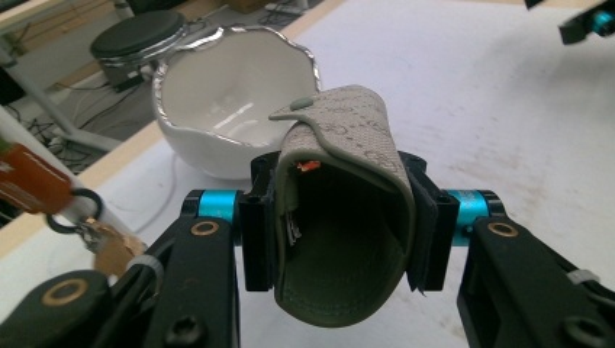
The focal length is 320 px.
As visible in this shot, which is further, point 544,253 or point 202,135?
point 202,135

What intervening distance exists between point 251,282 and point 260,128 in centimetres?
24.8

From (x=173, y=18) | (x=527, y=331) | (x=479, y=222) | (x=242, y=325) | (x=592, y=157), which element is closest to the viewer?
(x=527, y=331)

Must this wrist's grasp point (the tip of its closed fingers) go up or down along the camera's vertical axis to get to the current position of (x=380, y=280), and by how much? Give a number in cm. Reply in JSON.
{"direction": "down", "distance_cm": 2.4}

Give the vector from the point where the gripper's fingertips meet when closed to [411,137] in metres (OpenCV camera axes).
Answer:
(0.090, -0.043, 0.191)

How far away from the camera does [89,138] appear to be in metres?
1.469

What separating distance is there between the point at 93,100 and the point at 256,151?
2.076 meters

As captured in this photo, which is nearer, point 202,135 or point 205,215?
point 205,215

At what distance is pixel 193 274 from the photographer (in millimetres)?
59

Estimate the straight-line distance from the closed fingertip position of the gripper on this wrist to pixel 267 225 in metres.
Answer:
0.038

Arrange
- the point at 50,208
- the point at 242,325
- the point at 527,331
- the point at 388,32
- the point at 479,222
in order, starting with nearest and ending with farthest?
the point at 527,331 → the point at 479,222 → the point at 50,208 → the point at 242,325 → the point at 388,32

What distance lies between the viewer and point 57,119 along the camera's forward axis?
1.445 metres

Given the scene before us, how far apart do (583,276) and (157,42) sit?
1127 mm

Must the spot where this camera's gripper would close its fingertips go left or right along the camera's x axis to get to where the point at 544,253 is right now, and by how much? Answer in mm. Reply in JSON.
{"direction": "right", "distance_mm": 39}

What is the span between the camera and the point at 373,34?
474 millimetres

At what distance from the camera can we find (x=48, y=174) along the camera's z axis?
0.529 ft

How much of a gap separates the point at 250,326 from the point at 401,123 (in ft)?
0.759

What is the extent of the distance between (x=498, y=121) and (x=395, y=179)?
0.894 feet

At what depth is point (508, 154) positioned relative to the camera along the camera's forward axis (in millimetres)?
271

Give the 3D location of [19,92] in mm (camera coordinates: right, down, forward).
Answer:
(-1869, -533, 2027)

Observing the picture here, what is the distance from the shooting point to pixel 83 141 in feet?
4.806

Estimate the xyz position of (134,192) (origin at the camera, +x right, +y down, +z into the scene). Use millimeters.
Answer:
(-172, 18, 311)

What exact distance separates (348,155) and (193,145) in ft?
0.544

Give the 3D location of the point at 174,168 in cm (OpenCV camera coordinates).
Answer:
(-13.1, -0.5, 31.0)

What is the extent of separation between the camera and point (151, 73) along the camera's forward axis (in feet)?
6.087

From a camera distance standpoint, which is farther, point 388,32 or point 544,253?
point 388,32

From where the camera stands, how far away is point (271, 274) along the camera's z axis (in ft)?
0.289
